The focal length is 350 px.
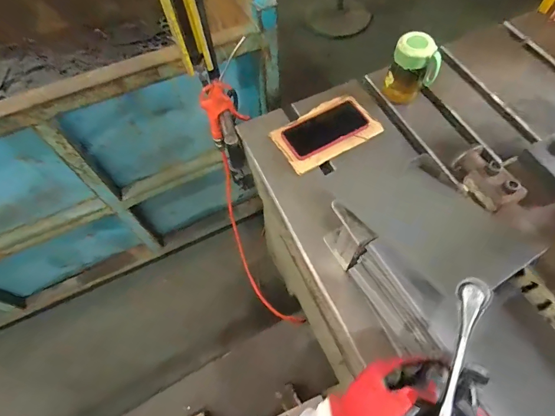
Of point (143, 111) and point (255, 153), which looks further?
point (143, 111)

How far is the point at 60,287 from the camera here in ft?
4.738

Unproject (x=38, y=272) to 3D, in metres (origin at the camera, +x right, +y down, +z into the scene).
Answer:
(-0.888, 0.240, 1.306)

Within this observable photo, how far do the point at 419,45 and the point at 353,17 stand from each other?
2.059 metres

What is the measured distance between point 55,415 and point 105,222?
2.598 ft

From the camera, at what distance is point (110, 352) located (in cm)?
148.6

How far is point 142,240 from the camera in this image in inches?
55.98

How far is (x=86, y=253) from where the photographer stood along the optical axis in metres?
1.355

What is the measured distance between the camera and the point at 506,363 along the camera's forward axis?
412 mm

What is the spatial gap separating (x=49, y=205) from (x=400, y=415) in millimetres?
1145

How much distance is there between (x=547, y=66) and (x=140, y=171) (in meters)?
1.117

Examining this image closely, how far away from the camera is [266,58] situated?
2.994ft

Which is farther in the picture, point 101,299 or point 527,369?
point 101,299

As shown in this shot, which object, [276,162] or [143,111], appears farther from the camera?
[143,111]

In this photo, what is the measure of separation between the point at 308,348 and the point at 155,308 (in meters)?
0.729

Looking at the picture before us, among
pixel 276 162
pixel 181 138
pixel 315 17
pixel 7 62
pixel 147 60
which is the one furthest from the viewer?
pixel 315 17

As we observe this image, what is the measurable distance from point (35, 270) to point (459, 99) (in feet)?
4.768

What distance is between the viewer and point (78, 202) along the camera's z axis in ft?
3.689

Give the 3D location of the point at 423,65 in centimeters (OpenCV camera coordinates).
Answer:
(27.0, -26.2, 64.7)

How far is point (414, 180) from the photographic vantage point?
0.510 meters

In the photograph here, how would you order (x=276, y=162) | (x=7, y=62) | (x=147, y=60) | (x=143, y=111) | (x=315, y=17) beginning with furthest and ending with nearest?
1. (x=315, y=17)
2. (x=7, y=62)
3. (x=143, y=111)
4. (x=147, y=60)
5. (x=276, y=162)

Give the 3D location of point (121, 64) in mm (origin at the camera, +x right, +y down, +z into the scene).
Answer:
(-351, -324, 792)

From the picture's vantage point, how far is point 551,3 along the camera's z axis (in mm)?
961
